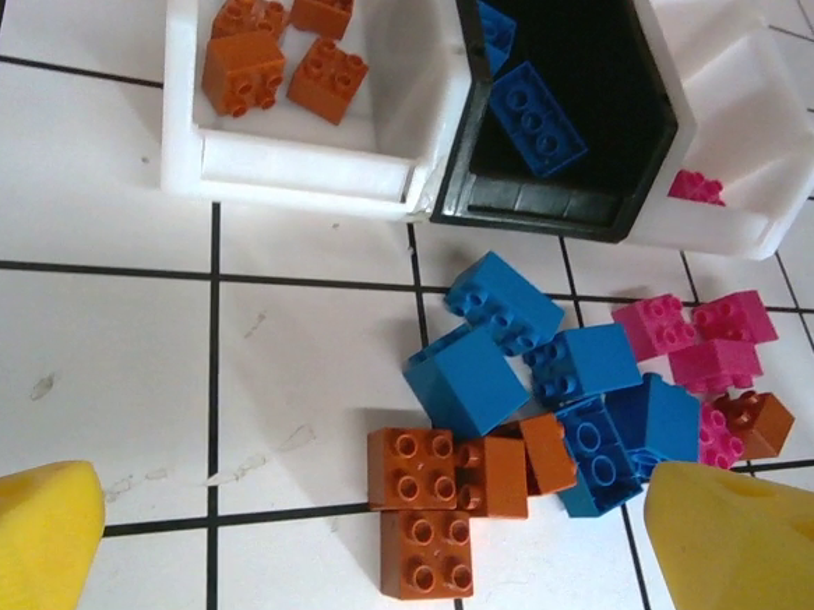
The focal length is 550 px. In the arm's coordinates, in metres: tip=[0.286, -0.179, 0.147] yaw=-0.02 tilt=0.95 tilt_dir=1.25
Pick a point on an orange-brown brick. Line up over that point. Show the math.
Orange-brown brick: pixel (425, 543)
Spot straight below the gripper: (232, 516)
Gap right in the picture ~ 0.069 m
Gap up in the picture ~ -0.010 m
Picture right, in the arm's axes = (cos(yaw), sin(yaw)) = (cos(-0.02), sin(-0.02)) = (1.000, -0.020)
Picture up, in the arm's axes = (-sin(yaw), cos(yaw)) = (0.020, 1.000)
Move = gap right * picture right + gap up * picture up = 0.069 * (1.000, -0.020) + (-0.010) * (0.020, 1.000) = (0.069, -0.011) m
Target = tip + move = (0.286, -0.179) + (0.069, -0.011) = (0.355, -0.190) m
Distance to move = sqrt(0.069**2 + (-0.011)**2) = 0.070 m
Lined up before moving (within 0.02 m)? 0.070 >= 0.02, so no
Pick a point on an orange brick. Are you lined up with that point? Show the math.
Orange brick: pixel (409, 459)
Spot straight below the gripper: (232, 516)
Gap right in the picture ~ 0.066 m
Gap up in the picture ~ 0.021 m
Picture right, in the arm's axes = (cos(yaw), sin(yaw)) = (cos(-0.02), sin(-0.02)) = (1.000, -0.020)
Picture up, in the arm's axes = (-sin(yaw), cos(yaw)) = (0.020, 1.000)
Move = gap right * picture right + gap up * picture up = 0.066 * (1.000, -0.020) + 0.021 * (0.020, 1.000) = (0.066, 0.020) m
Target = tip + move = (0.286, -0.179) + (0.066, 0.020) = (0.352, -0.159) m
Distance to move = sqrt(0.066**2 + 0.020**2) = 0.069 m
Lined up (within 0.02 m)? 0.069 >= 0.02, so no
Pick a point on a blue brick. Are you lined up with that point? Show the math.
Blue brick: pixel (524, 103)
Spot straight below the gripper: (232, 516)
Gap right in the picture ~ 0.140 m
Gap up in the picture ~ 0.223 m
Picture right, in the arm's axes = (cos(yaw), sin(yaw)) = (cos(-0.02), sin(-0.02)) = (1.000, -0.020)
Picture up, in the arm's axes = (-sin(yaw), cos(yaw)) = (0.020, 1.000)
Move = gap right * picture right + gap up * picture up = 0.140 * (1.000, -0.020) + 0.223 * (0.020, 1.000) = (0.144, 0.220) m
Target = tip + move = (0.286, -0.179) + (0.144, 0.220) = (0.430, 0.041) m
Distance to move = sqrt(0.144**2 + 0.220**2) = 0.263 m
Lined up (within 0.02 m)? 0.263 >= 0.02, so no
